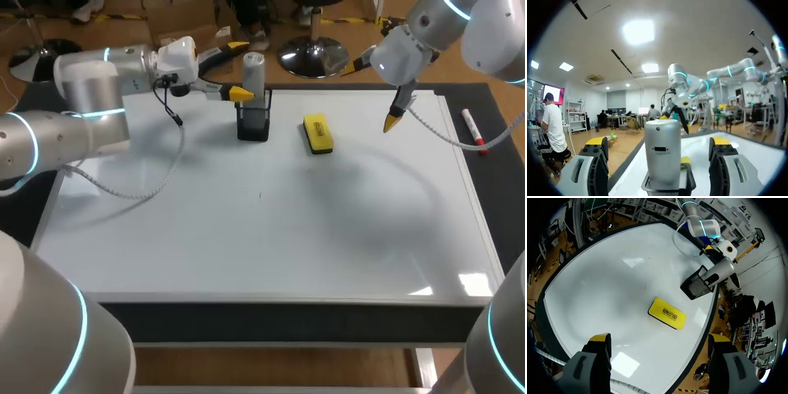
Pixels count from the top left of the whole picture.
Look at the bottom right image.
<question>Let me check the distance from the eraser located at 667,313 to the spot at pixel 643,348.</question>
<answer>11.5 cm</answer>
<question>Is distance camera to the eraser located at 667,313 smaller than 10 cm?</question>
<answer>no</answer>
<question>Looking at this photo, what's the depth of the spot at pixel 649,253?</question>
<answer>31.7 cm</answer>
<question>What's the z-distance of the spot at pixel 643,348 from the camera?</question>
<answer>19.9 cm</answer>
